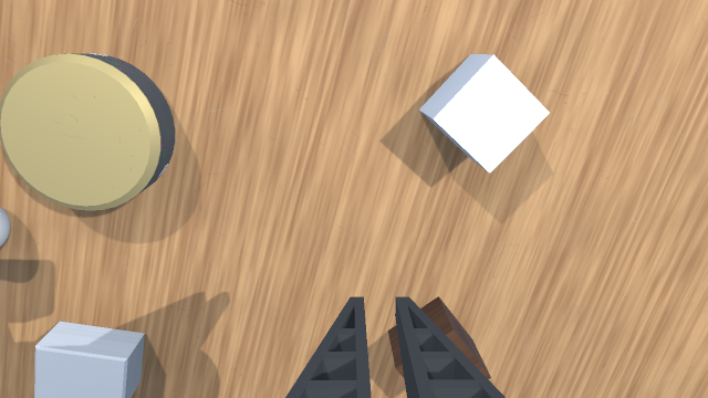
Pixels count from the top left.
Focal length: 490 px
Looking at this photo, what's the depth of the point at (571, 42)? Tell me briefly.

Its depth is about 293 millimeters.

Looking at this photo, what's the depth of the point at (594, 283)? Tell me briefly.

Its depth is about 339 millimeters.

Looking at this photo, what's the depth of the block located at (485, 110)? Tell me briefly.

Its depth is about 258 millimeters.

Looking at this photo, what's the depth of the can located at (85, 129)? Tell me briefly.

Its depth is about 261 millimeters.

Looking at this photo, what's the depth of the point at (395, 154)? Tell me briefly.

Its depth is about 307 millimeters.

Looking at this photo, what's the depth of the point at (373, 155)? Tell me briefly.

Its depth is about 307 millimeters.

